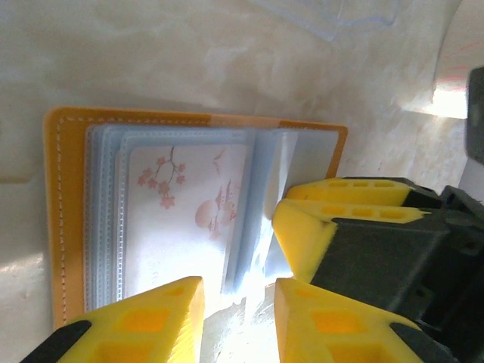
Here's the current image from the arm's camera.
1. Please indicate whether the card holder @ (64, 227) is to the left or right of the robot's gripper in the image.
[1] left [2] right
1
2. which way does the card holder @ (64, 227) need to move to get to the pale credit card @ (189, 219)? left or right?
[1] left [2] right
2
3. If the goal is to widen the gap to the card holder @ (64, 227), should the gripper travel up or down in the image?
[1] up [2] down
2
